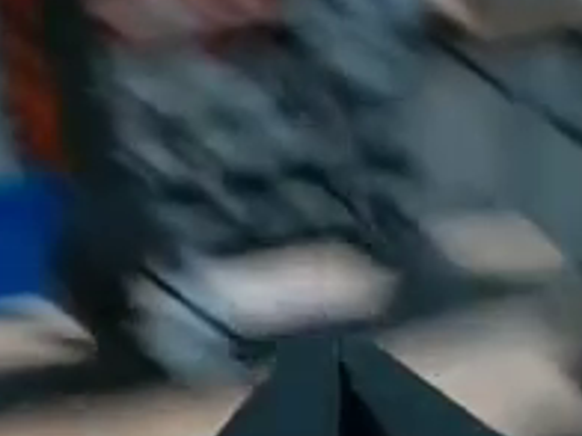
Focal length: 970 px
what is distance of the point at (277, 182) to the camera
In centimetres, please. 240.3 centimeters
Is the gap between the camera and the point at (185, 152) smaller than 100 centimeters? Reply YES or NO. NO
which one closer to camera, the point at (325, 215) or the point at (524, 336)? the point at (524, 336)
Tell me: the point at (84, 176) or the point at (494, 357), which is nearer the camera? the point at (494, 357)
